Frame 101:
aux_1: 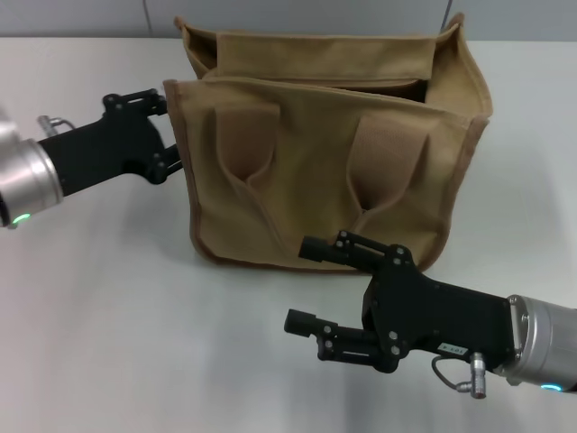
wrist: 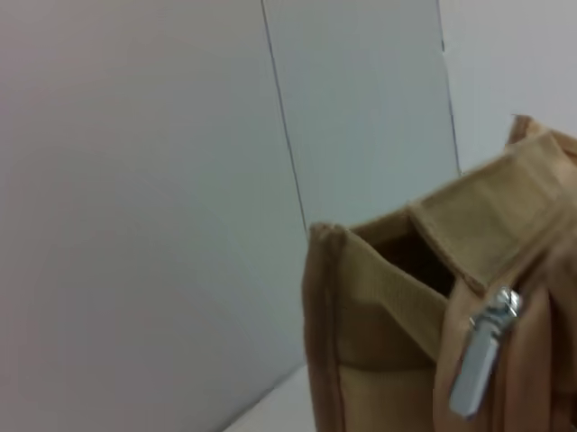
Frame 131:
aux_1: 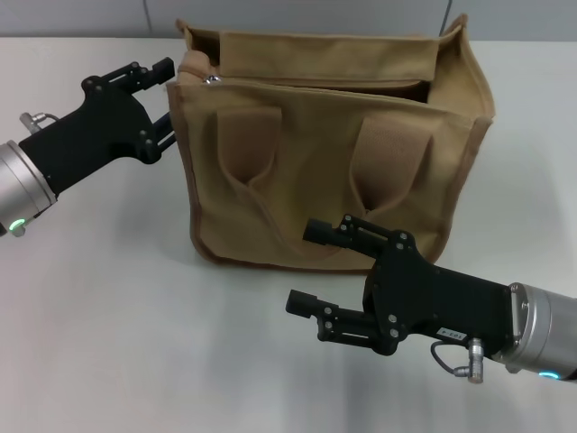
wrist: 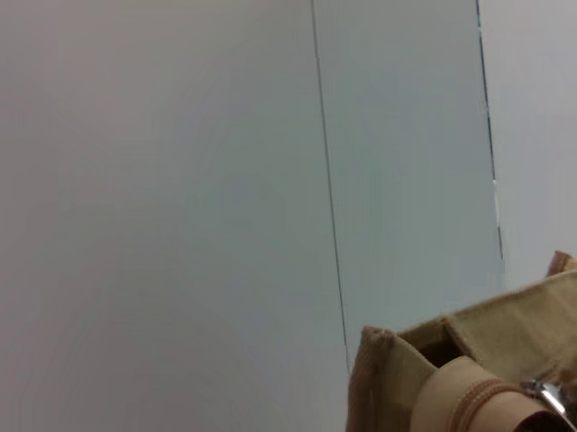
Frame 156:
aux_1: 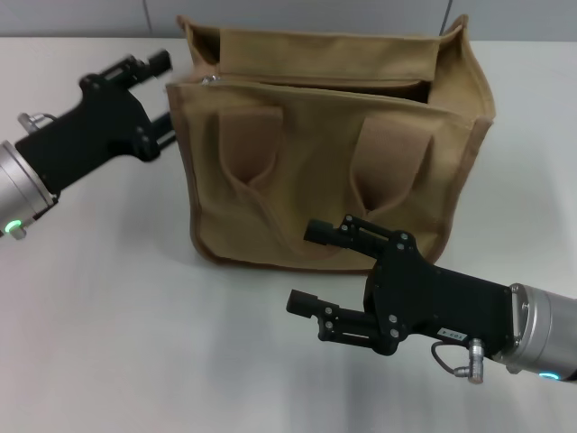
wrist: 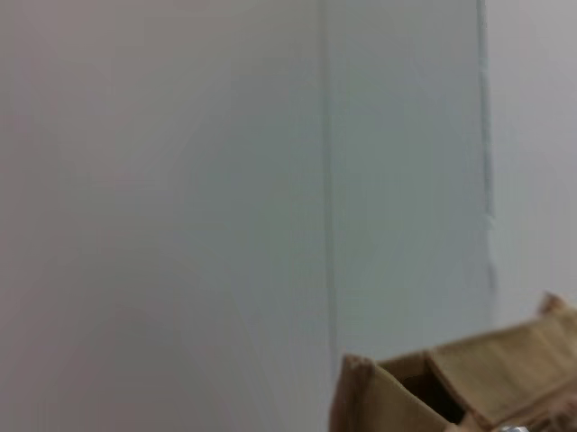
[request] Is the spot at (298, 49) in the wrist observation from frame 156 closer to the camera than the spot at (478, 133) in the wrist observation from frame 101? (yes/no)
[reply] Yes.
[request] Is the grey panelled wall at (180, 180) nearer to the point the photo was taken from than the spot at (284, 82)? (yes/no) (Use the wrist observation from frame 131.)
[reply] Yes.
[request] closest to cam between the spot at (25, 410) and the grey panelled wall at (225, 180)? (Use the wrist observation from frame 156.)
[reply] spot at (25, 410)
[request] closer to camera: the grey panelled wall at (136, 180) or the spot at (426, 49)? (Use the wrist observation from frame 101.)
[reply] grey panelled wall at (136, 180)
